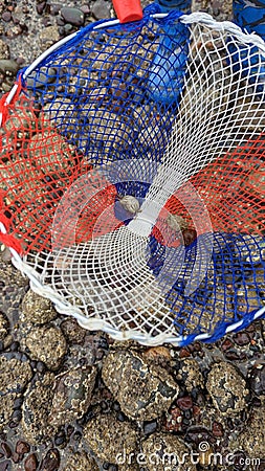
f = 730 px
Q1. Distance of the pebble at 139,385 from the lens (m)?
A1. ~0.96 meters

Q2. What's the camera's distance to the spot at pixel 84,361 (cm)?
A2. ~102 centimeters

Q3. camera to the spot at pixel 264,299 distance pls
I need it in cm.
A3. ~97 centimeters

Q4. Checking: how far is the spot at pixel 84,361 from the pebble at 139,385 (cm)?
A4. ~10 centimeters

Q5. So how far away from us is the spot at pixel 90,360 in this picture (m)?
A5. ~1.02 meters

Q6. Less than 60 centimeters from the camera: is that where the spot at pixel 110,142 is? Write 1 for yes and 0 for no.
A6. 0

